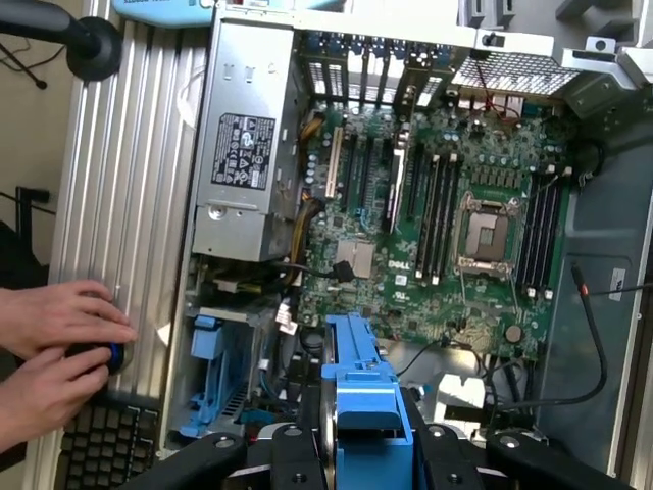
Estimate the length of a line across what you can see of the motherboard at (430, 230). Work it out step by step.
Real size ≈ 29.6 cm
Opposite edges: (416, 341), (447, 103)
Size in the image = √((447 - 416)² + (341 - 103)²) = 240 px
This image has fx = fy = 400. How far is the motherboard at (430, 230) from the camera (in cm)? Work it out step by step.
Depth = focal length × real size / size in the image = 400 × 29.6 / 240 = 49.3 cm
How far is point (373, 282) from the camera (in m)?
0.503
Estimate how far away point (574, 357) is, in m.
0.429
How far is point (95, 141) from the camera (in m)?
0.547
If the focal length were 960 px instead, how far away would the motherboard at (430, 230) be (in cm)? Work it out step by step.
Depth = focal length × real size / size in the image = 960 × 29.6 / 240 = 118.4 cm
